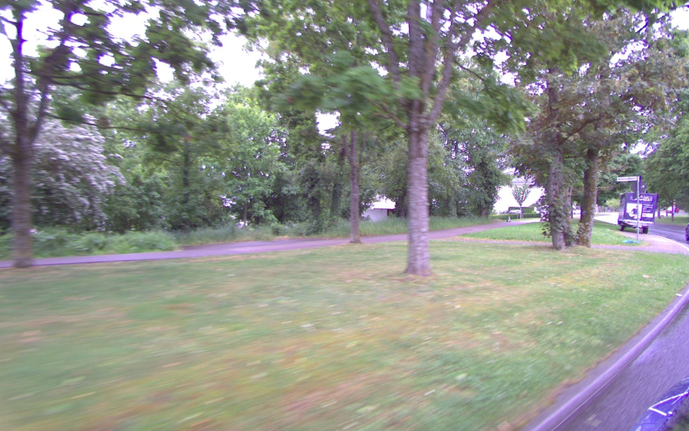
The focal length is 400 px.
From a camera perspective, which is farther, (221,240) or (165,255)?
(221,240)

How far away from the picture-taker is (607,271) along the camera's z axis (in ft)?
29.0

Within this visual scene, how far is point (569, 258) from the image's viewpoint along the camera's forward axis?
11.0 metres

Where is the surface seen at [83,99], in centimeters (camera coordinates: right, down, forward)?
(-608, -260, 922)

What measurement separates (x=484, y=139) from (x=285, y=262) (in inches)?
1136

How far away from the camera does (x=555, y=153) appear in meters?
12.9

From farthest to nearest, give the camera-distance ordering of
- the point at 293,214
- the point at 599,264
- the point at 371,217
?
the point at 293,214 → the point at 371,217 → the point at 599,264

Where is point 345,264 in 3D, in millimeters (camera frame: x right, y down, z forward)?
(6, 997, 8571)

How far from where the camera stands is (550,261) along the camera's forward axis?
406 inches

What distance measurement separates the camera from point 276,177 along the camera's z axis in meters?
38.3

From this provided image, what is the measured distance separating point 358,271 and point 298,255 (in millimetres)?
3541

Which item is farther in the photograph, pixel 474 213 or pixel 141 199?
pixel 474 213

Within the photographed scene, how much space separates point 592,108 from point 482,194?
29.5 meters

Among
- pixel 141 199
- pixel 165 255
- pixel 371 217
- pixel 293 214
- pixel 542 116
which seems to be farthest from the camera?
pixel 293 214

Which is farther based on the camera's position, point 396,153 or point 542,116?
point 396,153

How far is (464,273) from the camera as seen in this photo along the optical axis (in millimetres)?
7567

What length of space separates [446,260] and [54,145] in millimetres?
15117

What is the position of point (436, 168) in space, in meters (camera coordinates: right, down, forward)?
(6.36, -3.14, 27.86)

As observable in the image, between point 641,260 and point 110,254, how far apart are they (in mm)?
16021

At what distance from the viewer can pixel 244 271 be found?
712cm

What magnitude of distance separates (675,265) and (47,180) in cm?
2039

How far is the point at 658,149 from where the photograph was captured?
5191cm

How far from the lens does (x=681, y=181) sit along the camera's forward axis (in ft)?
174
